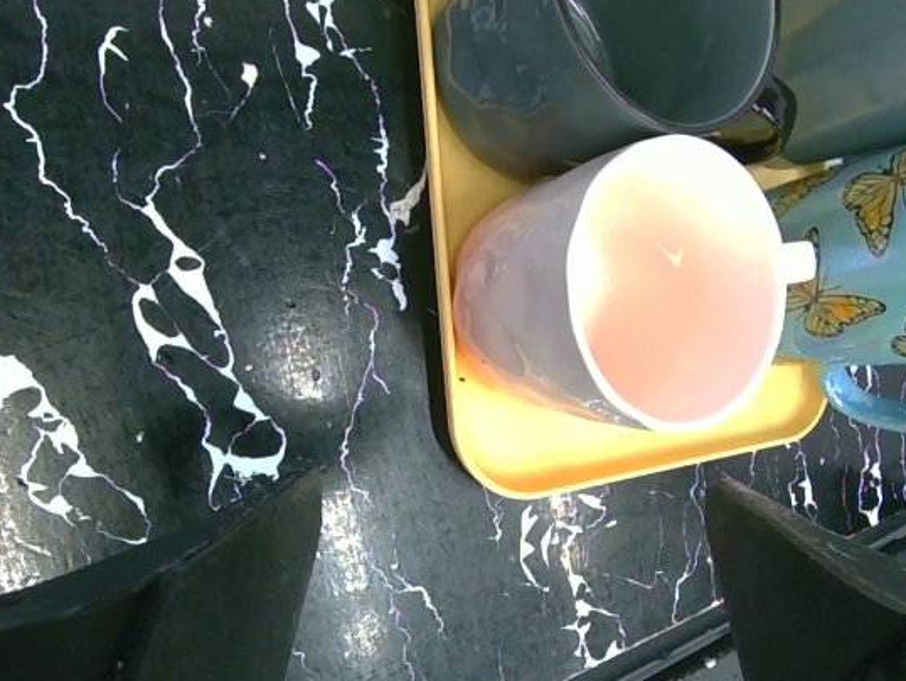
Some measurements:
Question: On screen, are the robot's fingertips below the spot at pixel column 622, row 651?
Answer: no

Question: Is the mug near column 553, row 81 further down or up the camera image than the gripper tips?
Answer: up

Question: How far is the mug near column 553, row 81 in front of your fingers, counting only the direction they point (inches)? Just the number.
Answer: 4.3

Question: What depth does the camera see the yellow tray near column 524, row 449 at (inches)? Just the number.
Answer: 10.7

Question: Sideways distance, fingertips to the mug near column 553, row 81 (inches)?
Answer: right by 0.4

